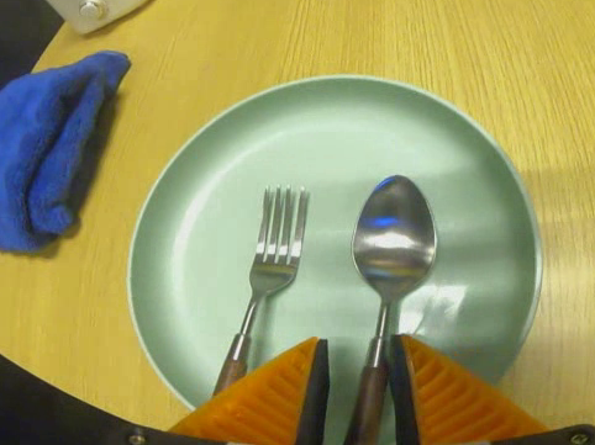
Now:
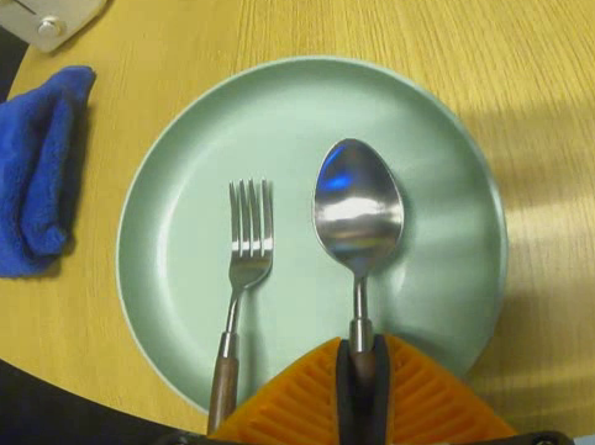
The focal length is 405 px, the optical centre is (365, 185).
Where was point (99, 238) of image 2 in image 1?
[108, 225]
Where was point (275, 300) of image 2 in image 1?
[293, 308]
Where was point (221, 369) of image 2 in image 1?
[228, 371]
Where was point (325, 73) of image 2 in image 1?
[377, 95]
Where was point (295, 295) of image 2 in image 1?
[314, 303]
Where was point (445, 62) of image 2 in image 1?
[488, 101]
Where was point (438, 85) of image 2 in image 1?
[481, 124]
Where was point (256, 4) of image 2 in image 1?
[308, 20]
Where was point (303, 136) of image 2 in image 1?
[344, 151]
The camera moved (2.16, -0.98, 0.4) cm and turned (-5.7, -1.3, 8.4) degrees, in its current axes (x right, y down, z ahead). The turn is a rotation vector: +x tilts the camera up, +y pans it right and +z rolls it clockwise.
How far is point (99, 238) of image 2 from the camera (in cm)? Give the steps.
Match in image 1: (108, 225)
Lens distortion: too large to triangulate
Estimated depth ≈ 24.1 cm
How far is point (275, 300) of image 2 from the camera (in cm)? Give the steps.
Match in image 1: (293, 308)
Lens distortion: too large to triangulate
Estimated depth ≈ 18.4 cm
